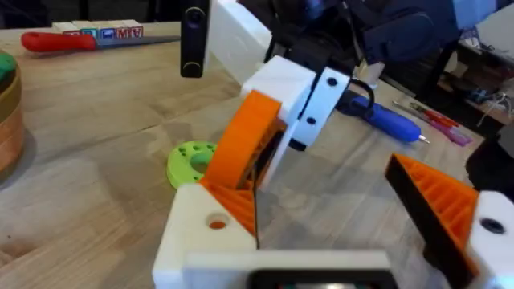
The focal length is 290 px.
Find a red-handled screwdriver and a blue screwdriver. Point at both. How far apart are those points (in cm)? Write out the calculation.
Red-handled screwdriver: pixel (38, 41), depth ≈ 44.2 cm
Blue screwdriver: pixel (395, 124), depth ≈ 60.4 cm
Offset in the image plane ≈ 62.9 cm
Depth offset = 60.4 - 44.2 = 16.2 cm
Distance = √(offset in the image plane² + depth offset²) = √(62.9² + 16.2²) = 65.0 cm
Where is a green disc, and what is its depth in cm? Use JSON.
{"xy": [189, 156], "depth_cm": 36.2}
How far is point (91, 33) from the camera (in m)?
0.519
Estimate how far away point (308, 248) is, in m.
0.337
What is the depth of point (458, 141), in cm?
70.8
